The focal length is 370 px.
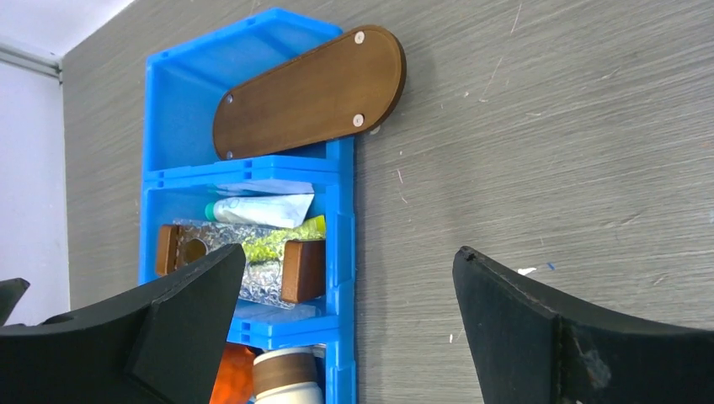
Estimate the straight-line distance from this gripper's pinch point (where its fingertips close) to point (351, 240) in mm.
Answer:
235

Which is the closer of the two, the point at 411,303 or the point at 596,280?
the point at 596,280

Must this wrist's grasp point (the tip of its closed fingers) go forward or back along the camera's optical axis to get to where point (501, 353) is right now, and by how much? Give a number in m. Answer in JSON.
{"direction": "back", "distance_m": 0.049}

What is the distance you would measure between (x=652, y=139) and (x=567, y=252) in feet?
0.361

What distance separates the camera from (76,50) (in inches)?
29.82

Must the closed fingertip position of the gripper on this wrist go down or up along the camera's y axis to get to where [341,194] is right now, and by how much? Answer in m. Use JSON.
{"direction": "up", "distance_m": 0.030}

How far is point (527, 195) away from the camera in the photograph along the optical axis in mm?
329

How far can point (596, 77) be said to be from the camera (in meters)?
0.307

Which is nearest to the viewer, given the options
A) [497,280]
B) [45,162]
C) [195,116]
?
[497,280]

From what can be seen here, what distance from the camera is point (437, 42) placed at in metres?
0.377

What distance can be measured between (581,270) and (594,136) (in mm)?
114

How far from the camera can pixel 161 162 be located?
43.8cm

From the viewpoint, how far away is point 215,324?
12.0 centimetres

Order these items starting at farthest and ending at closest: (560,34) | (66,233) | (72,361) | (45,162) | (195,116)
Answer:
(45,162) > (66,233) > (195,116) > (560,34) > (72,361)

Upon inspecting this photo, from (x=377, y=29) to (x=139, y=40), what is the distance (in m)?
0.536

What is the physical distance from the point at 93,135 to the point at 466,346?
763 mm

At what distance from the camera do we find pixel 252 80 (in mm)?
444

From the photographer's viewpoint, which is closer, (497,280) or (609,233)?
(497,280)

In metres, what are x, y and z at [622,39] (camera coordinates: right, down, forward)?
(0.225, -0.140, 0.300)

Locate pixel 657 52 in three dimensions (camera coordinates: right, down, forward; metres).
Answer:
(0.244, -0.124, 0.289)

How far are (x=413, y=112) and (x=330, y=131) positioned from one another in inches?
3.77

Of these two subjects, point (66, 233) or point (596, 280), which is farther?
point (66, 233)

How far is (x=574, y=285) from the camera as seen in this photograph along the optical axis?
307 millimetres

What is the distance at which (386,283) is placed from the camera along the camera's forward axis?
15.37 inches

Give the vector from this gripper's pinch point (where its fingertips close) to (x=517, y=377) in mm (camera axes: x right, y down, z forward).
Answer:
(45, 25, -58)

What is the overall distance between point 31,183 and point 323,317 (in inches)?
31.03

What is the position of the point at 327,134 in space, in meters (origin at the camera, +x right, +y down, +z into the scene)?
(-0.024, -0.071, 0.355)
